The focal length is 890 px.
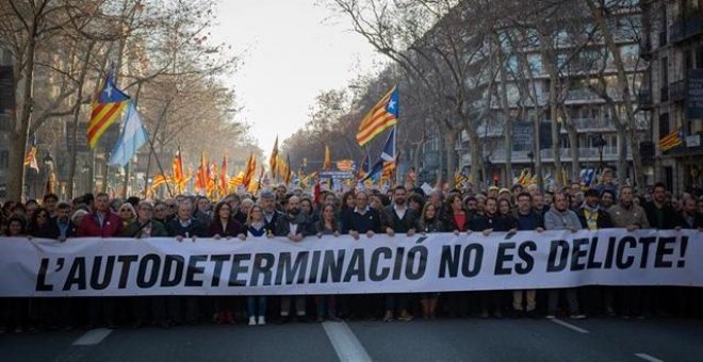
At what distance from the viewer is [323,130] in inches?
3059

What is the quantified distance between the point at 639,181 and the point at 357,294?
14056 mm

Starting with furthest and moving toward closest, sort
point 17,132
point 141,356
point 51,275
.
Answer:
point 17,132
point 51,275
point 141,356

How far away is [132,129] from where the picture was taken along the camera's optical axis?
824 inches

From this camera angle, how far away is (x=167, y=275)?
1159 cm

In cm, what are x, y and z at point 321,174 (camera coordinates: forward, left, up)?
(4447, 152, 35)

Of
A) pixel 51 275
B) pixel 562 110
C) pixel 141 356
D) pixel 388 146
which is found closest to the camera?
pixel 141 356

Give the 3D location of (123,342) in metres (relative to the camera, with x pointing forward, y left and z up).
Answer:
(10.16, 2.61, -1.84)

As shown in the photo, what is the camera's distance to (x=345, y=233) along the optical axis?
12133 mm

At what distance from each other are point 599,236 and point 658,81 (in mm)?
40003

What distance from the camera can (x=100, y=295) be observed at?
1146cm

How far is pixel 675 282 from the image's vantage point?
12.1m

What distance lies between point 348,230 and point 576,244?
3.12 meters

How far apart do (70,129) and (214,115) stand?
33.4 m

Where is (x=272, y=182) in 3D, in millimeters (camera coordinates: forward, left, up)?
(33625, 2997, -60)

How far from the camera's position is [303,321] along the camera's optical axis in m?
11.7

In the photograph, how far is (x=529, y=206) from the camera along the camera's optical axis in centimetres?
1217

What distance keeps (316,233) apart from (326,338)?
2038mm

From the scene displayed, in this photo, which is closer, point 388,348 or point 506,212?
point 388,348

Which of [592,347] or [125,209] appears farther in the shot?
[125,209]

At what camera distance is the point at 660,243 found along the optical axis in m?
12.2

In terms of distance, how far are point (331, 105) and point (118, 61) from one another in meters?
40.2

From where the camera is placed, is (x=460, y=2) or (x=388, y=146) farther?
(x=460, y=2)
